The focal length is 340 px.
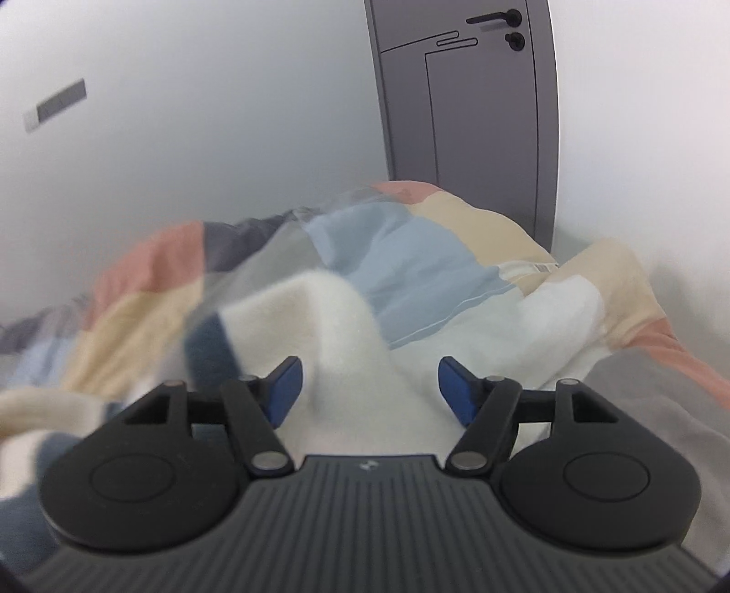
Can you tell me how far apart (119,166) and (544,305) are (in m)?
1.511

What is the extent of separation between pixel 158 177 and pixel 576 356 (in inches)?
58.45

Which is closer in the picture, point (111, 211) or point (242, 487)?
point (242, 487)

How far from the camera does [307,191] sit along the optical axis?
1.498 m

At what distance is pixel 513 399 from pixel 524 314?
163 mm

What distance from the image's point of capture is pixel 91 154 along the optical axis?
0.965m

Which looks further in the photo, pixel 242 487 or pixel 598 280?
pixel 598 280

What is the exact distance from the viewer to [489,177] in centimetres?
106.4

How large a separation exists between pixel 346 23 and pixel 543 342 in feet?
5.278

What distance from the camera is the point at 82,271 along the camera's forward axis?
1.112 metres

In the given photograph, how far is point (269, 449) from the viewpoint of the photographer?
0.060m

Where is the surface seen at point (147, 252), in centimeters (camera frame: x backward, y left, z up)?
(-38.7, 30.3, 4.0)

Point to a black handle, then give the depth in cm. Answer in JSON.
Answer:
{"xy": [513, 18], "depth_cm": 68.1}

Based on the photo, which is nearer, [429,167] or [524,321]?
[524,321]

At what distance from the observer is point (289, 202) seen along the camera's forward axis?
1.481 meters

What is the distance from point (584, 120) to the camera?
67.7 cm

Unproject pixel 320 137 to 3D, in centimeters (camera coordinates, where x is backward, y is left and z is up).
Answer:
(-141.9, 22.5, 64.7)

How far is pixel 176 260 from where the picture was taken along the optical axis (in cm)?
38.4
